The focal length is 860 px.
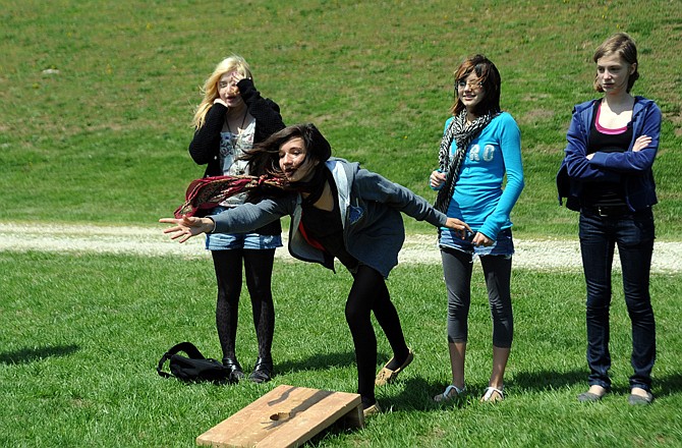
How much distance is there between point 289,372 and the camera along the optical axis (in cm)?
604

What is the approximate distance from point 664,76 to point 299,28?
41.9ft

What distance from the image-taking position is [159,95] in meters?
25.4

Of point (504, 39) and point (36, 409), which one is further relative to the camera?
point (504, 39)

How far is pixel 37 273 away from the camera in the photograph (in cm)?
1046

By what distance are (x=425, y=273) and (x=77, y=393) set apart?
5.27 meters

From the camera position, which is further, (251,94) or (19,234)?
(19,234)

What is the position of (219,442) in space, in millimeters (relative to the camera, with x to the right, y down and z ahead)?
(-602, 1080, 4246)

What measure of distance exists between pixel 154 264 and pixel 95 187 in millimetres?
8842

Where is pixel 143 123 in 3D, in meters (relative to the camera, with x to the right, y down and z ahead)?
(-5.42, -2.75, 23.50)

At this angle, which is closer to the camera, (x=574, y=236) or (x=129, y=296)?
(x=129, y=296)

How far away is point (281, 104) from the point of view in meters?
23.2

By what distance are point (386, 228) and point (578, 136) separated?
1.23 metres

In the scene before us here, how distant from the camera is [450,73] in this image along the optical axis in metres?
23.6

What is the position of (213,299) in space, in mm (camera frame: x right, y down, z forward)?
(-1298, 771, 8719)

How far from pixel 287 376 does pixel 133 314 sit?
8.71 ft

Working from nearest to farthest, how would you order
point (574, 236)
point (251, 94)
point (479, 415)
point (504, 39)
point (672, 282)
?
point (479, 415) < point (251, 94) < point (672, 282) < point (574, 236) < point (504, 39)

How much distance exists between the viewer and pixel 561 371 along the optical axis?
5.74m

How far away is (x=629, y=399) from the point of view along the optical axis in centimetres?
479

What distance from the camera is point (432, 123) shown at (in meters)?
20.3

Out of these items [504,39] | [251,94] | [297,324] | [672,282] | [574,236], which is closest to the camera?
[251,94]

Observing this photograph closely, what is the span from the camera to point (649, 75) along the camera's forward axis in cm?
2069

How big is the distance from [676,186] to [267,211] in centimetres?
1247
